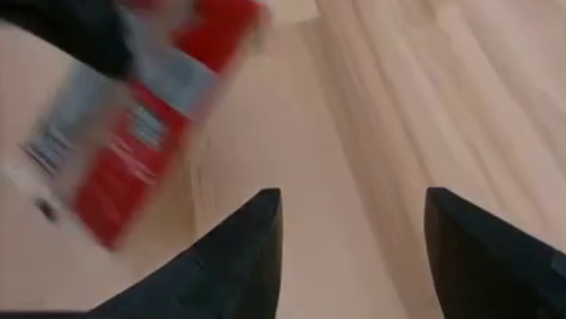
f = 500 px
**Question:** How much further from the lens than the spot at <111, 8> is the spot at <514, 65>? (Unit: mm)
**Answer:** about 152 mm

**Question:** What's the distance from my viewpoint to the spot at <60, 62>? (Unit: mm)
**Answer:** about 406 mm

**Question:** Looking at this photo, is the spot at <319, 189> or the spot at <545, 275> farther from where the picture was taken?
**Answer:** the spot at <319, 189>

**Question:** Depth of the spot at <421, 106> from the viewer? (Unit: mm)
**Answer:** about 375 mm

